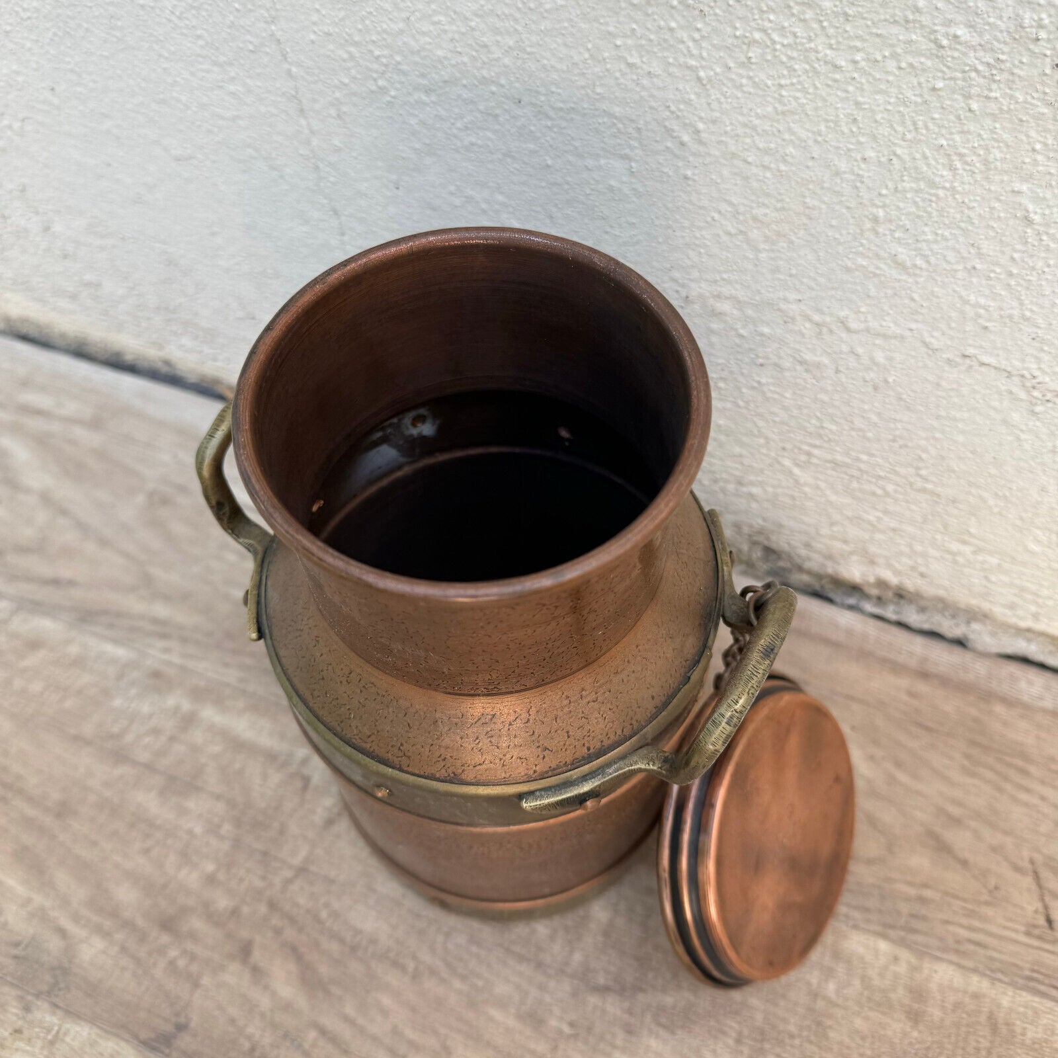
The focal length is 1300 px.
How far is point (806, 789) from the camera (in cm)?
45.0
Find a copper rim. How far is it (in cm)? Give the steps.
Location: (512, 583)
Opposite edges: (237, 435), (707, 397)
Apparent size = sqrt((707 - 237)^2 + (435 - 397)^2) = 472 px
Physical size ≈ 12.5 cm
Distance = focal length * physical size / apparent size = 1300 * 12.5 / 472 = 34.4 cm
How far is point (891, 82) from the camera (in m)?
0.378
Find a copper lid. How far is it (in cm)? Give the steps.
Location: (760, 842)
Opposite edges: (715, 982), (807, 694)
Apparent size = sqrt((807 - 715)^2 + (982 - 694)^2) = 302 px
Physical size ≈ 10.1 cm
Distance = focal length * physical size / apparent size = 1300 * 10.1 / 302 = 43.5 cm
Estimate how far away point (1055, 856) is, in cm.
49.4
